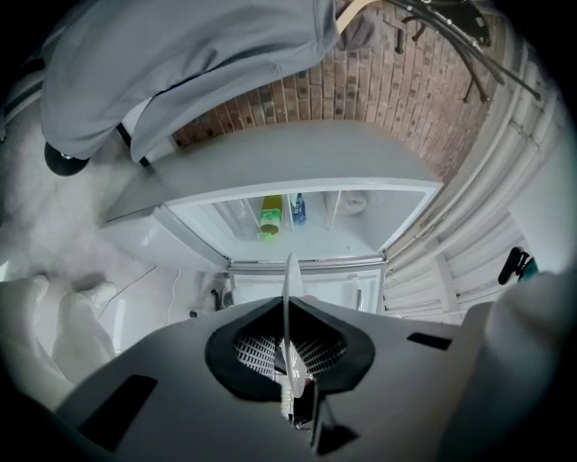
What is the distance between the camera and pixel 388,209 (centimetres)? 47.3 centimetres.
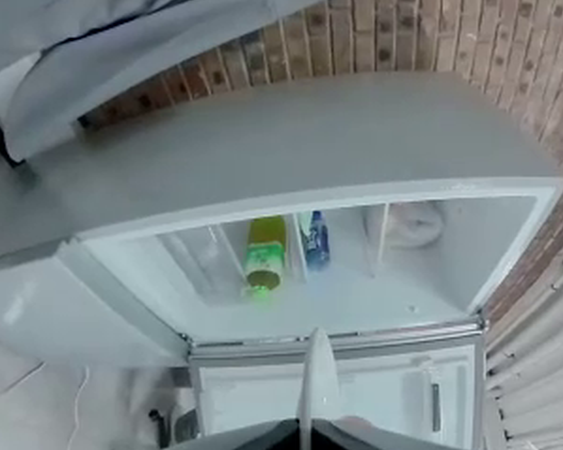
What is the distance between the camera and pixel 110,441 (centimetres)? 99.3 centimetres.
